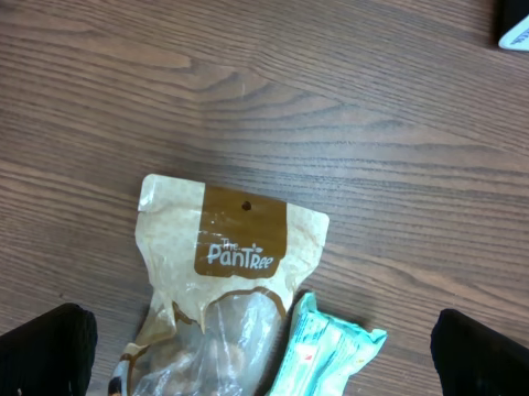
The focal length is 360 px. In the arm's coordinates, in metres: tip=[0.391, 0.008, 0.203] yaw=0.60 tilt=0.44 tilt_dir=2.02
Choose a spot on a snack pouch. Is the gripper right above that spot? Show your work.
Snack pouch: at (230, 242)
Spot straight below the gripper: (242, 242)
Offset right in the picture ≈ -0.008 m
Offset up in the picture ≈ 0.001 m
Picture right, in the arm's axes = (cos(yaw), sin(yaw)) = (cos(0.60), sin(0.60)) = (0.825, 0.565)
Picture up, in the arm's axes = (-sin(yaw), cos(yaw)) = (-0.565, 0.825)
Move = offset right × picture right + offset up × picture up = -0.008 × (0.825, 0.565) + 0.001 × (-0.565, 0.825) = (-0.007, -0.004) m
New position = tip + move = (0.391, 0.008) + (-0.007, -0.004) = (0.384, 0.004) m
Distance to move = √((-0.007)² + (-0.004)²) = 0.008 m
Lined up (within 0.02 m)? 0.008 < 0.02, so yes
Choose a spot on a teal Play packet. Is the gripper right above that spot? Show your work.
Teal Play packet: at (333, 347)
Spot straight below the gripper: (242, 242)
Offset right in the picture ≈ 0.072 m
Offset up in the picture ≈ -0.084 m
Picture right, in the arm's axes = (cos(yaw), sin(yaw)) = (cos(0.60), sin(0.60)) = (0.825, 0.565)
Picture up, in the arm's axes = (-sin(yaw), cos(yaw)) = (-0.565, 0.825)
Move = offset right × picture right + offset up × picture up = 0.072 × (0.825, 0.565) + (-0.084) × (-0.565, 0.825) = (0.107, -0.029) m
New position = tip + move = (0.391, 0.008) + (0.107, -0.029) = (0.498, -0.021) m
Distance to move = √(0.107² + (-0.029)²) = 0.111 m
Lined up (within 0.02 m)? 0.111 ≥ 0.02, so no
